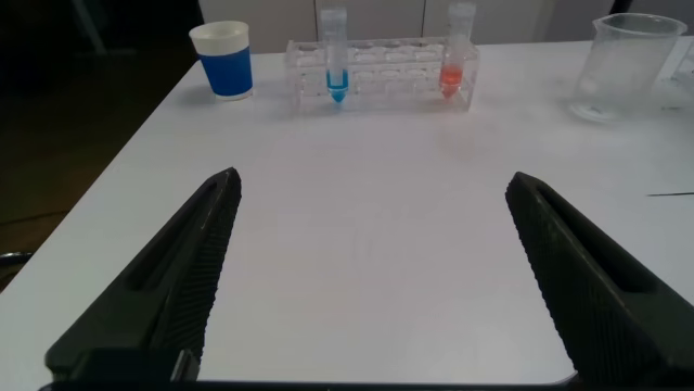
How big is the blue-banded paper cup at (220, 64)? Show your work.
Physical size ~ 10.5 cm
Edges: (218, 22), (223, 99)
Apparent size = sqrt((223 - 218)**2 + (99 - 22)**2) = 77 px
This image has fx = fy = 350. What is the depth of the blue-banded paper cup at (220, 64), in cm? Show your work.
Distance = focal length * physical size / apparent size = 350 * 10.5 / 77 = 47.7 cm
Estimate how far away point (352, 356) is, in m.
0.225
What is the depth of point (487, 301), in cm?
25.0
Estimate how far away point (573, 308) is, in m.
0.082
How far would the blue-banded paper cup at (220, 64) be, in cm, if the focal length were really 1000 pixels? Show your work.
Distance = focal length * physical size / apparent size = 1000 * 10.5 / 77 = 136.4 cm
